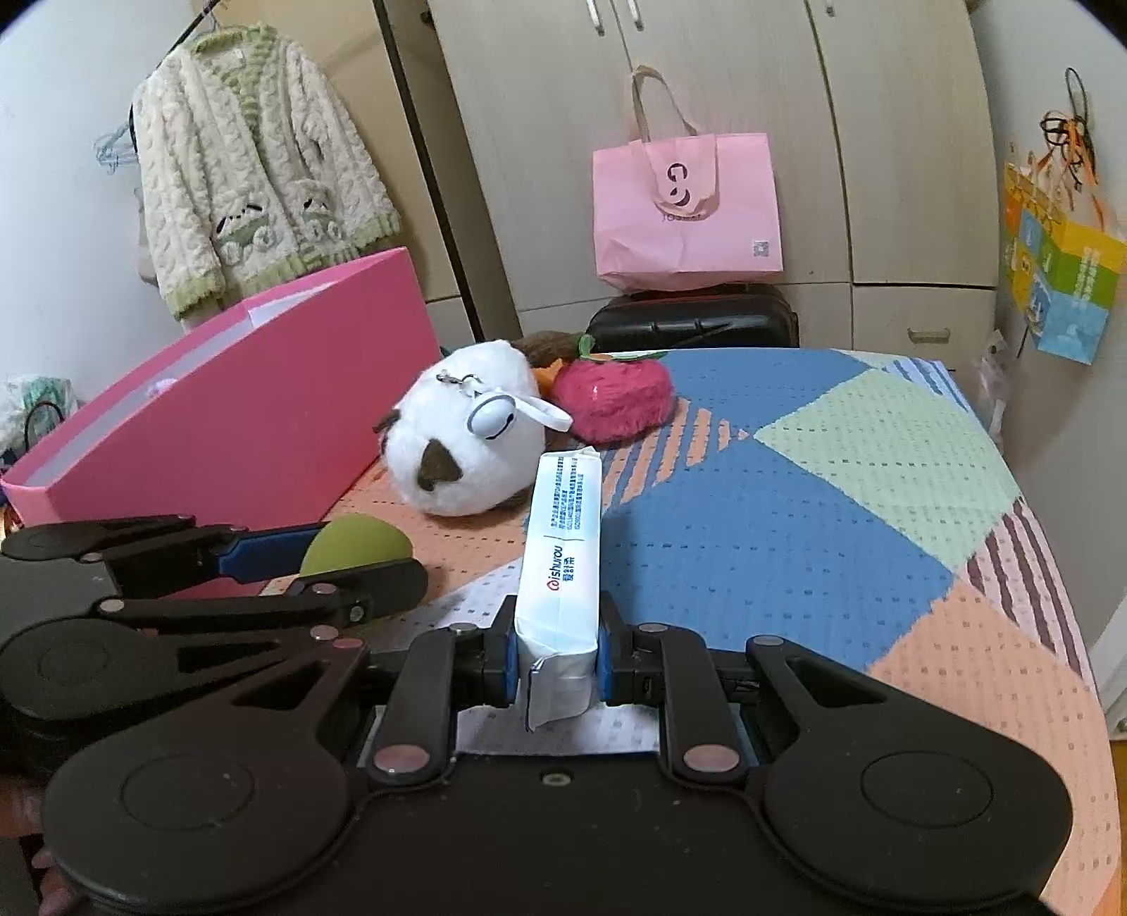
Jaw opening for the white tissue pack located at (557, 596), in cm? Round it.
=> I'd put it at 2 cm.
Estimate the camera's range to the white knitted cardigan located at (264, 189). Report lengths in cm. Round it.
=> 79 cm.
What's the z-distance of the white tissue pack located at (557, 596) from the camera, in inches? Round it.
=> It's 5 in away.
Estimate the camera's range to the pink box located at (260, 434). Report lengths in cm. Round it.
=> That's 23 cm.
